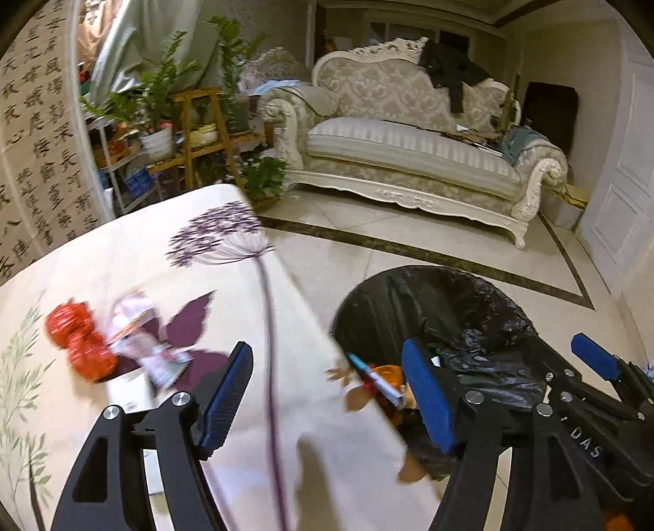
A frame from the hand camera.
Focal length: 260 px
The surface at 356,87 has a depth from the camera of 163.2 centimeters.
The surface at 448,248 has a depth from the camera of 131.8 centimeters.
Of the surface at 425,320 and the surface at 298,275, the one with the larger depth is the surface at 298,275.
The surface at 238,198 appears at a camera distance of 33.1 centimeters.
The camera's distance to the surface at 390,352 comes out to 32.2 centimeters.
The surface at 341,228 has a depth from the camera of 140.2 centimeters.
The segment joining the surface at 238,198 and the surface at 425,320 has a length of 29.6 centimeters.
